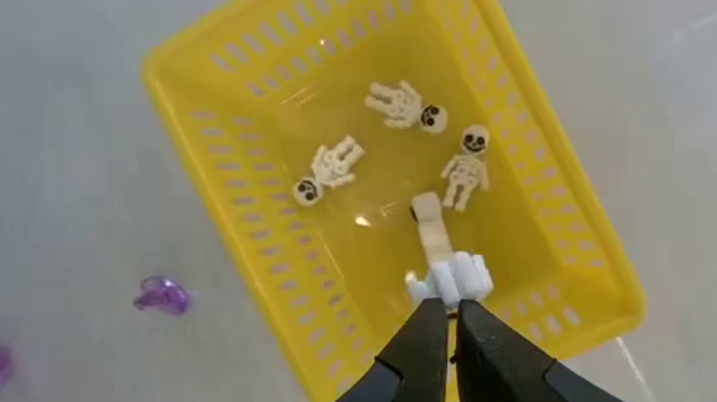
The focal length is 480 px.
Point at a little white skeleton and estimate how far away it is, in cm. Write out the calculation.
Location: (395, 102)
Edge pixels: (371, 84), (438, 133)
Size in the image = √((438 − 371)² + (133 − 84)²) = 83 px
True size ≈ 3.4 cm
Distance from the camera = focal length × true size / size in the image = 480 × 3.4 / 83 = 19.7 cm
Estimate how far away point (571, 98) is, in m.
0.20
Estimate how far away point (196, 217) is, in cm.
21.8
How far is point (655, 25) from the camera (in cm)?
19.2
